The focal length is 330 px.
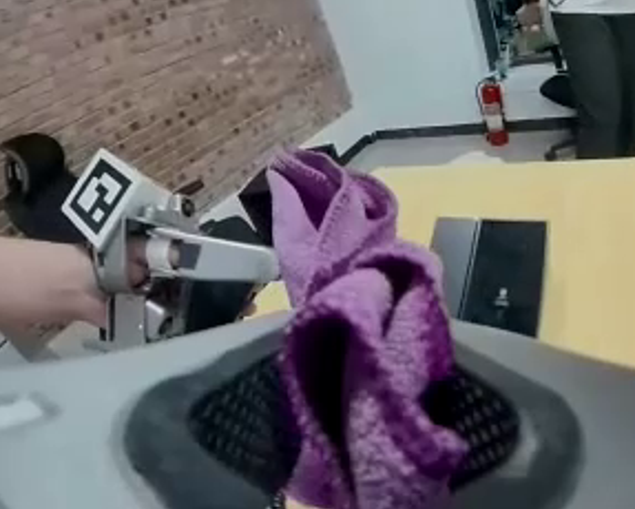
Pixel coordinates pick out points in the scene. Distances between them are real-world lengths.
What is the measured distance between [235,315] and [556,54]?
1861 mm

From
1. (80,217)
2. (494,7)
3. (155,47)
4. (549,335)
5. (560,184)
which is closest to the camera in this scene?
(80,217)

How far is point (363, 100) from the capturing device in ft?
7.596

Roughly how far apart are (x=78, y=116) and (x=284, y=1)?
146.7cm

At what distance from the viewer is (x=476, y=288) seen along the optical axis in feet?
0.930

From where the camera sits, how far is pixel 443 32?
1621 millimetres

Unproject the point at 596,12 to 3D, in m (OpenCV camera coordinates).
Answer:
(0.838, -0.673, 0.609)

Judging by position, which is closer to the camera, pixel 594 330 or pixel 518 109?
pixel 594 330

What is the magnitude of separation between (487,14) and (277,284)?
7.145ft

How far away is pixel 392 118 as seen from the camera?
2.279m

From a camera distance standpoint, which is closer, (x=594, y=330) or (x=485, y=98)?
(x=594, y=330)

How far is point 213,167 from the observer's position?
5.697 ft

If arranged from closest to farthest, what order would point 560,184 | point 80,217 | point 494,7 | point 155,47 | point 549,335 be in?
point 80,217 → point 549,335 → point 560,184 → point 155,47 → point 494,7

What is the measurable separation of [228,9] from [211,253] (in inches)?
76.28

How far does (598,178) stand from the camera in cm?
39.7

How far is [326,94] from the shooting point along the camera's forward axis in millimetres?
2204

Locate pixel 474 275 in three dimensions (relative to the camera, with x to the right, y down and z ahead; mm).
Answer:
(140, 24, 287)

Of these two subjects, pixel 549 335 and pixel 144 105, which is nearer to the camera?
pixel 549 335

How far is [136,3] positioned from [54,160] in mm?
921

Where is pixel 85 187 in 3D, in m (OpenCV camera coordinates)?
(-0.190, -0.044, 0.245)

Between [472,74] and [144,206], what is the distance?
210.4cm

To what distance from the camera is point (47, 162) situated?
0.878 metres

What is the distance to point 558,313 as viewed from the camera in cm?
30.4
